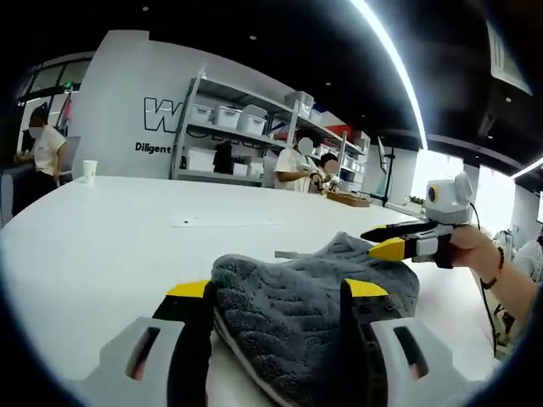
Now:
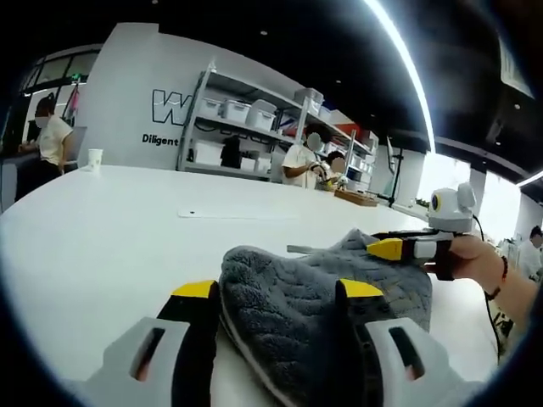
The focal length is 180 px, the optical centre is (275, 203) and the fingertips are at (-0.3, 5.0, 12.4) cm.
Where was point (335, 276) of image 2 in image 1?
[319, 280]
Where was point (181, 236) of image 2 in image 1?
[176, 245]
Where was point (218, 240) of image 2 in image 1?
[210, 247]
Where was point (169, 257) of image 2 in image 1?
[164, 264]
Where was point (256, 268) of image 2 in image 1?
[241, 274]
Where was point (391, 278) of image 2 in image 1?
[374, 280]
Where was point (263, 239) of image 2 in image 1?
[252, 246]
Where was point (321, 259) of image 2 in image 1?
[305, 264]
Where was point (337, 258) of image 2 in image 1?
[321, 262]
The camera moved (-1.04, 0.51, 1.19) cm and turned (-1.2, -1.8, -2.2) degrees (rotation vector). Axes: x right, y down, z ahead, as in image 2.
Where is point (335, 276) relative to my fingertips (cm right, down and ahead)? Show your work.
Same point in image 1: (319, 280)
Lens distortion: too large to triangulate
Depth ≈ 14.6 cm
Right of the camera ≈ 5.5 cm
Down from the camera ≈ 6.7 cm
Offset = (right, down, depth) - fingertips = (5.5, 6.7, 14.6) - (-0.3, 5.0, 12.4) = (5.8, 1.7, 2.2) cm
Would the fingertips close on that exact spot? no
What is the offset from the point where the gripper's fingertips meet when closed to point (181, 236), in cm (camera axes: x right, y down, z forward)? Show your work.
Same point in image 1: (176, 245)
Lens distortion: too large to triangulate
Depth ≈ 23.2 cm
Right of the camera ≈ -13.5 cm
Down from the camera ≈ 4.9 cm
Offset = (right, down, depth) - fingertips = (-13.5, 4.9, 23.2) - (-0.3, 5.0, 12.4) = (-13.2, -0.1, 10.8) cm
Would the fingertips close on that exact spot? no
